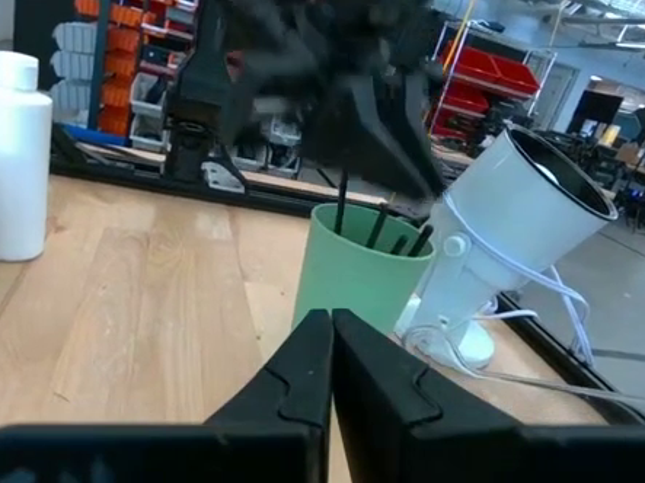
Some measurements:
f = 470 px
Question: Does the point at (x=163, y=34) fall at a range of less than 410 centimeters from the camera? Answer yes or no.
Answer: yes

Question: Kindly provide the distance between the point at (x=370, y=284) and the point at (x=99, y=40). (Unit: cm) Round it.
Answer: 227

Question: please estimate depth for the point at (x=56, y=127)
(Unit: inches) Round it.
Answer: 21

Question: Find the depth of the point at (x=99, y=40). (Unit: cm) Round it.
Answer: 208

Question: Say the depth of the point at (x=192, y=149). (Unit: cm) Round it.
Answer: 62

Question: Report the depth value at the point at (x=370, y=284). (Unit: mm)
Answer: 300

